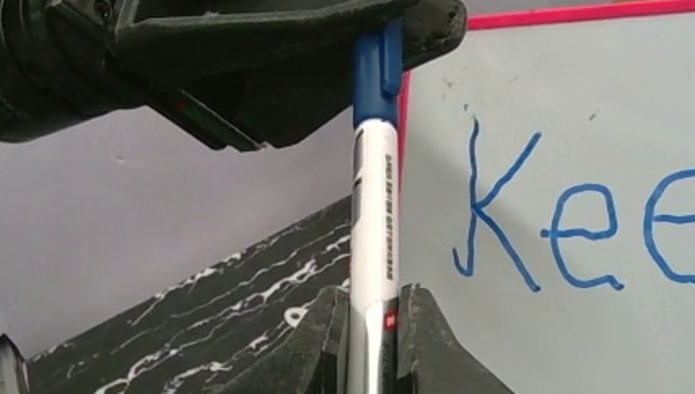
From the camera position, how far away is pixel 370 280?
140 mm

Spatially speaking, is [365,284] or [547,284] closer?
[365,284]

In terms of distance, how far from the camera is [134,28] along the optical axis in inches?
7.48

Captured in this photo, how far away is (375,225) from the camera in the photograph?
0.146m

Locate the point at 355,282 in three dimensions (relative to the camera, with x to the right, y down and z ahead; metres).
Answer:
(0.002, 0.017, 0.142)

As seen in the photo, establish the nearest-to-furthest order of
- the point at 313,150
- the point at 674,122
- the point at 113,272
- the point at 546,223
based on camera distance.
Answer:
the point at 674,122 → the point at 546,223 → the point at 113,272 → the point at 313,150

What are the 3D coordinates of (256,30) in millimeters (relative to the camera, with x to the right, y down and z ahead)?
(-22, -42, 181)

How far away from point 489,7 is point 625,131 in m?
0.644

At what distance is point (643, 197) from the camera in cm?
25.0

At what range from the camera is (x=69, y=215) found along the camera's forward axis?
70.7 centimetres

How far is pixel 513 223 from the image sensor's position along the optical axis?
0.908ft

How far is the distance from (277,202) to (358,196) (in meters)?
0.656

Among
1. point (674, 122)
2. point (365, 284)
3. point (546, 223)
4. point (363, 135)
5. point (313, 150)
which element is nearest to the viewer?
point (365, 284)

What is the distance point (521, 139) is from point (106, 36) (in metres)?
0.158

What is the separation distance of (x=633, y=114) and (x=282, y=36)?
0.144 meters

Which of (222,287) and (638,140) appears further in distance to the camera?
(222,287)

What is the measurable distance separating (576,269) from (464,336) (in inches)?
2.12

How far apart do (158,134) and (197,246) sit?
0.130m

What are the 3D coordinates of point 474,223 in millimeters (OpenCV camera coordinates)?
(52, 11, 286)

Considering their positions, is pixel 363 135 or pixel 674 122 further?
pixel 674 122

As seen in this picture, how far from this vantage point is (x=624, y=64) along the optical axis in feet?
0.850

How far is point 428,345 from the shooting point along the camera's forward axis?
0.107 metres

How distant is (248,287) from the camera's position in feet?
2.215
